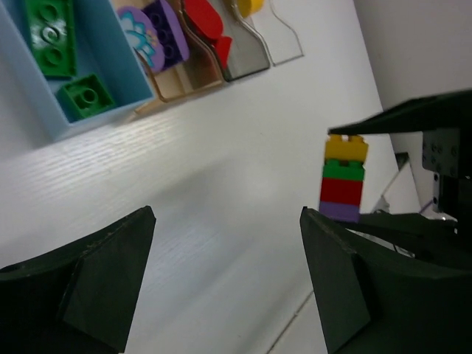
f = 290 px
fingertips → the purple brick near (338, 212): 4.5 in
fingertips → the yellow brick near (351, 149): 4.8 in
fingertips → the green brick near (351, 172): 4.6 in
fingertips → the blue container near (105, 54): 7.9 in
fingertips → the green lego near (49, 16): 8.8 in
